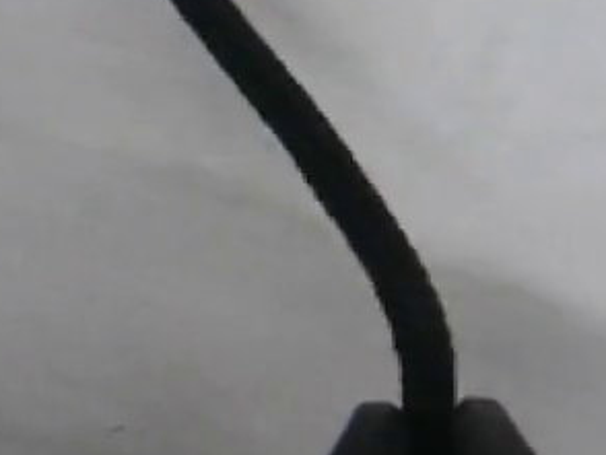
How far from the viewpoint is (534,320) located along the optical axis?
7.03 inches

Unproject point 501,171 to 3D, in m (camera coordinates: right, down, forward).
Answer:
(0.034, -0.010, 0.174)

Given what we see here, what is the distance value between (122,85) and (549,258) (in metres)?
0.08

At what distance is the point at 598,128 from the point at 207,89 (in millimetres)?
67

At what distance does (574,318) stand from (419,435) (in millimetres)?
70

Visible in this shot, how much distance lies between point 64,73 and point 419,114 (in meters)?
0.06

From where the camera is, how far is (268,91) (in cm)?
15.6

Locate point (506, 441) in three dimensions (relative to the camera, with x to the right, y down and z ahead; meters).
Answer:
(0.021, 0.022, 0.103)

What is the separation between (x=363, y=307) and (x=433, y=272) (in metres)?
0.01

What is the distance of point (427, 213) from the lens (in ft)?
0.57

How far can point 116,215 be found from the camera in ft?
0.57

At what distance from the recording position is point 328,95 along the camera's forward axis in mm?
171

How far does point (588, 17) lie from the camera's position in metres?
0.17

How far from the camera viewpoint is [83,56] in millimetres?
168

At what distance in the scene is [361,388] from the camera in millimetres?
180

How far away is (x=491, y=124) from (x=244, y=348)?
5.8cm

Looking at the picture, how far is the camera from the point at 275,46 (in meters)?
0.17

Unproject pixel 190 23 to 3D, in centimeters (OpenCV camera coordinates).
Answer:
(-1.8, -3.3, 16.6)
